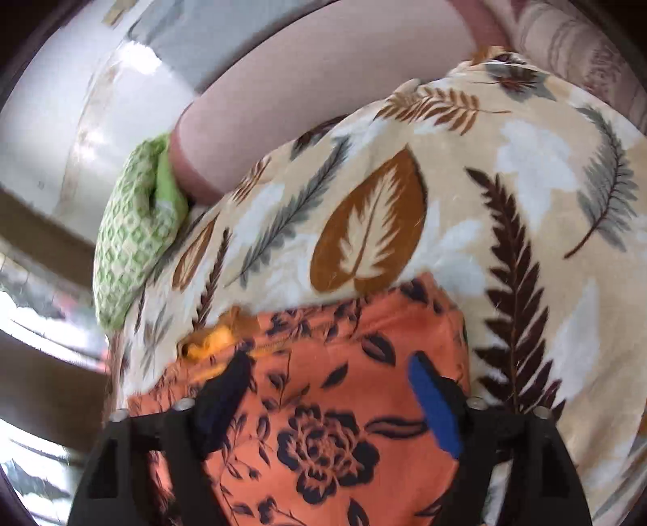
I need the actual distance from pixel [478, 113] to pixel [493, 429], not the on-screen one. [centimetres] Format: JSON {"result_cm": 31.8}
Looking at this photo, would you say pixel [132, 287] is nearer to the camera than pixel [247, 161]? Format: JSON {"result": false}
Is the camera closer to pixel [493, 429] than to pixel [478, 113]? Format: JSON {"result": true}
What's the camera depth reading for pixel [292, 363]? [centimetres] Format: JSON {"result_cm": 19.9}
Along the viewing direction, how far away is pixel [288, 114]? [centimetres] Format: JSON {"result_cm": 36.8}
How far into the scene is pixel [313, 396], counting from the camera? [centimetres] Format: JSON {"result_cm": 17.4}
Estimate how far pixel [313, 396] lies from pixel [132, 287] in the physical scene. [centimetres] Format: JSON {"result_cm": 61.3}
